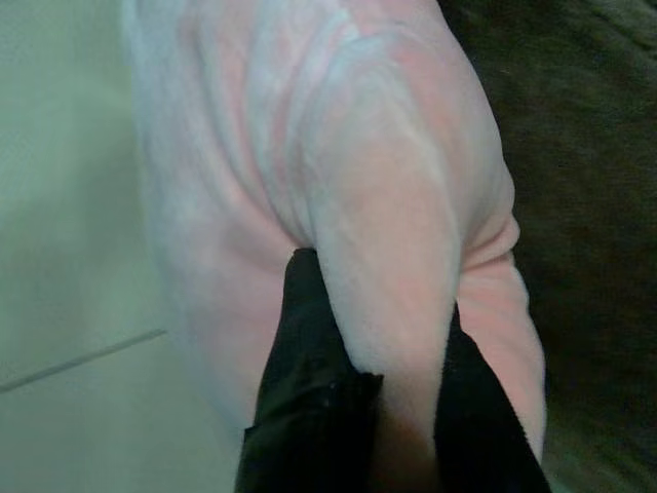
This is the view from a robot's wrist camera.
The pink pillow seen at column 309, row 154 is at a depth of three inches.
From the look of it, the point at column 338, row 25 is three inches from the camera.
In camera coordinates, the point at column 359, row 87 has a depth of three inches.
Straight-line distance, the point at column 359, row 87 to the point at column 259, row 30: two inches.
From the viewpoint of this photo, the point at column 275, row 216 is four inches away.
Relative to the camera, the point at column 259, row 30 sits at a depth of four inches.
The camera sees the point at column 236, row 23 at a depth of four inches.
The point at column 191, row 140 sits five inches from the camera.
